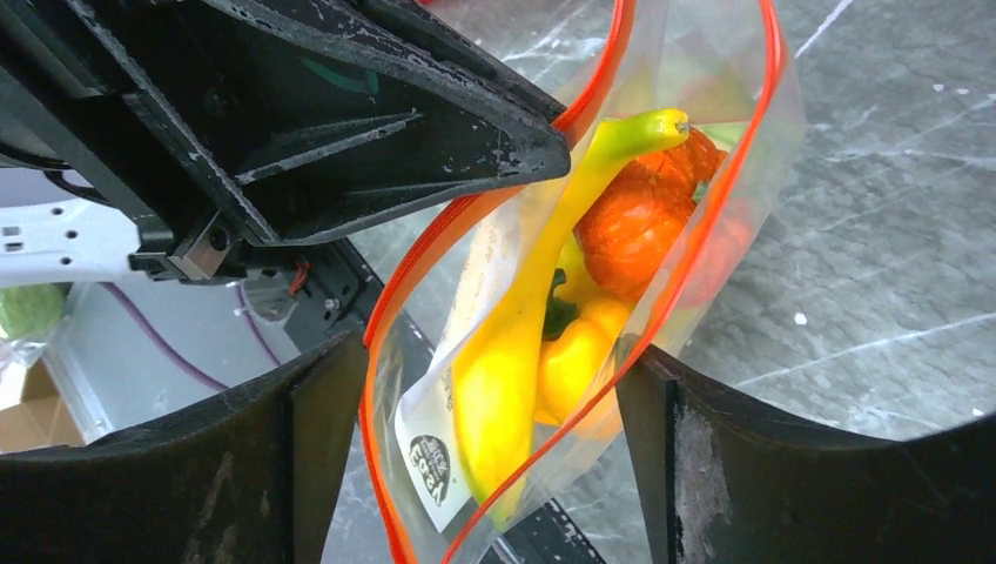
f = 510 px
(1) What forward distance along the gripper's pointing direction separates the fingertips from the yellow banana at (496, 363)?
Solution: 0.017 m
